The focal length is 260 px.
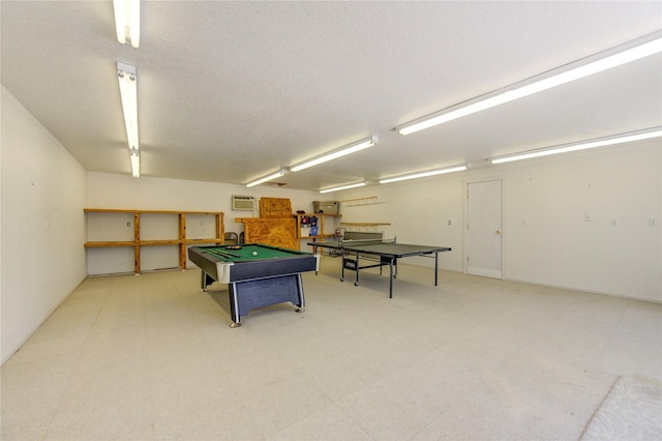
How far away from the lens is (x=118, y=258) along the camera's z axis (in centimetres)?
633

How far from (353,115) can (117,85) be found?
89.1 inches

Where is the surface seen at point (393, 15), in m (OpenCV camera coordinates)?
(0.37, -1.21, 1.55)

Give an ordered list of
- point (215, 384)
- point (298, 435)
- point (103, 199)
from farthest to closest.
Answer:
point (103, 199)
point (215, 384)
point (298, 435)

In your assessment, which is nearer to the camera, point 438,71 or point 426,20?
point 426,20

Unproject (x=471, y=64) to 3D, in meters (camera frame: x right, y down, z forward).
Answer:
(1.08, -1.20, 2.03)

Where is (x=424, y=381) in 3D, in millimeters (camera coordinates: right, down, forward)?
(744, 1278, 2088)

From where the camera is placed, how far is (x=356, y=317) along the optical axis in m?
3.51

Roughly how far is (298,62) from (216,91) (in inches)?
36.6

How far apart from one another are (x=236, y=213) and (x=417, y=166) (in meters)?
5.47

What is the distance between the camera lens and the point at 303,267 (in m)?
3.55

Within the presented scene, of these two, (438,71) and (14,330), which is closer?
(438,71)

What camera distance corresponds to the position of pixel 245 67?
2.09 metres

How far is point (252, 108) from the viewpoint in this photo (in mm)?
2818

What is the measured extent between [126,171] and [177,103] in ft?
15.3

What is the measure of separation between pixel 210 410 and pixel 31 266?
2866 mm

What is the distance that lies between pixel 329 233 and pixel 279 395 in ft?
27.6

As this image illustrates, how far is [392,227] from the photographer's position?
27.2 ft

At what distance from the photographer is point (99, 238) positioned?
613 cm

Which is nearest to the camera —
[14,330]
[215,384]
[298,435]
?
[298,435]

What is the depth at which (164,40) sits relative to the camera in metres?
1.75

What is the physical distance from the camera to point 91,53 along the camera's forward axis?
189cm

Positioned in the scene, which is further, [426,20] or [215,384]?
[215,384]
